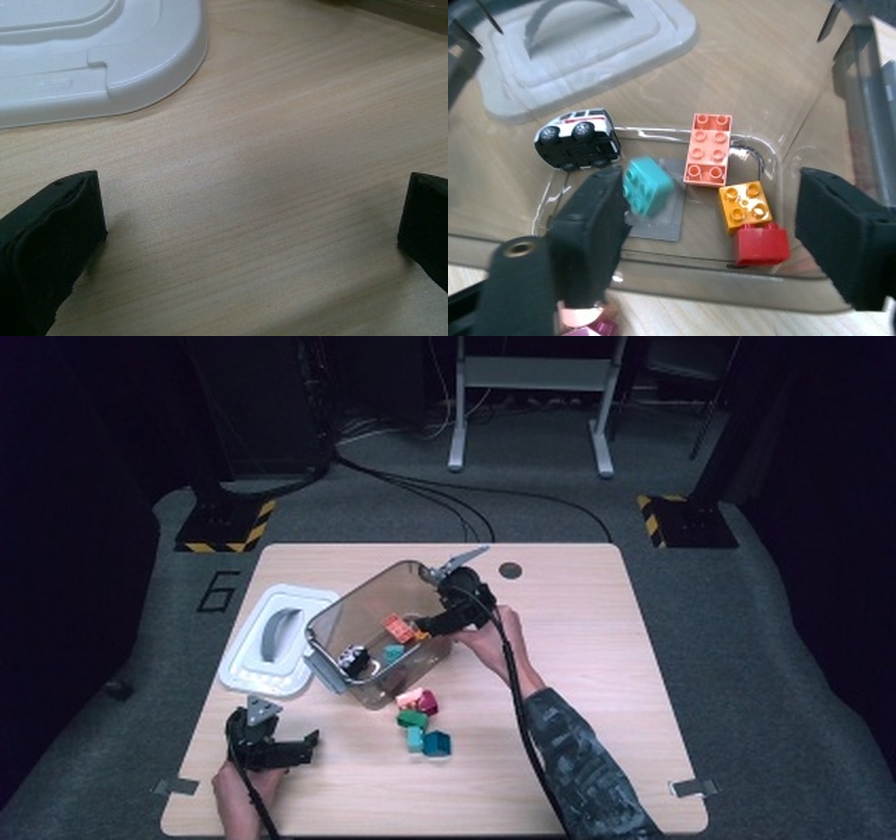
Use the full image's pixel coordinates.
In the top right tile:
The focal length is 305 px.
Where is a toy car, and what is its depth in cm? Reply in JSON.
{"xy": [577, 139], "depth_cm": 23.3}
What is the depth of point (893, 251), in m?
0.065
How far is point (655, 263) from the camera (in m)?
0.105
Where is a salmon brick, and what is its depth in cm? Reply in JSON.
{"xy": [709, 149], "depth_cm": 24.1}
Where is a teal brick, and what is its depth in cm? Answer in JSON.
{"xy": [647, 188], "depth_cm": 23.1}
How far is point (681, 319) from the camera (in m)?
0.210
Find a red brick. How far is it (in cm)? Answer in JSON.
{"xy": [763, 245], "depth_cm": 19.1}
